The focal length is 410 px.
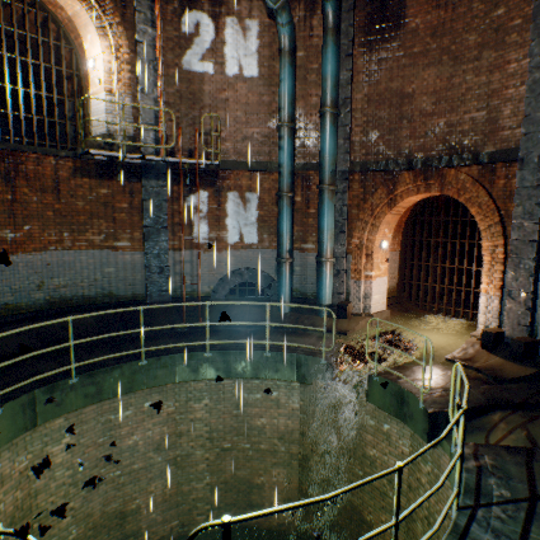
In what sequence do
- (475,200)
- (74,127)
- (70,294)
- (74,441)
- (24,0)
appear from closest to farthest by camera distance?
(74,441) → (475,200) → (70,294) → (24,0) → (74,127)

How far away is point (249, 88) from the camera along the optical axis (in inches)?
498

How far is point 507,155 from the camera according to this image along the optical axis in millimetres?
8887

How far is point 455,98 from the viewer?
1006 centimetres

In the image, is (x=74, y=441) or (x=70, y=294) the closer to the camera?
(x=74, y=441)

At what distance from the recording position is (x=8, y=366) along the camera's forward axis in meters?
9.21

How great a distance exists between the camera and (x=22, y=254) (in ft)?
36.0

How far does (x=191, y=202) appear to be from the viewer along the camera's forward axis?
12.9m

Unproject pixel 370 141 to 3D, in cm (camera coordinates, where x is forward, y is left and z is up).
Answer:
(1175, -299, 375)

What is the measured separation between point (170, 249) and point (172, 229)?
0.62m

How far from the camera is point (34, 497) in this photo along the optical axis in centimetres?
840

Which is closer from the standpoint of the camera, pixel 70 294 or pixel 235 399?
pixel 235 399

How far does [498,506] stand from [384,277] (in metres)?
8.71

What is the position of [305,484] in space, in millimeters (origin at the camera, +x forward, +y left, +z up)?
(10357, -965, -5586)

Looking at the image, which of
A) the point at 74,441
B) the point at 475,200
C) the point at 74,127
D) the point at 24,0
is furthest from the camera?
the point at 74,127

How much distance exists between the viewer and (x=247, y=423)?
10.6 meters

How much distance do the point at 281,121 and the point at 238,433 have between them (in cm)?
888

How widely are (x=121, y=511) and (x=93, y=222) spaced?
7.39 metres

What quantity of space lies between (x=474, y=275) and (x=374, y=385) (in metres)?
6.49

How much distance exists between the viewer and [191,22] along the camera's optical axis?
40.3 feet

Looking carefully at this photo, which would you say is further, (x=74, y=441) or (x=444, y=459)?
(x=74, y=441)

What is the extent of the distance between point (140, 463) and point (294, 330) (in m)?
5.04

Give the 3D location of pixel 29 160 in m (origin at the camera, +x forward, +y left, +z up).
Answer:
(10.93, 5.82, 2.67)
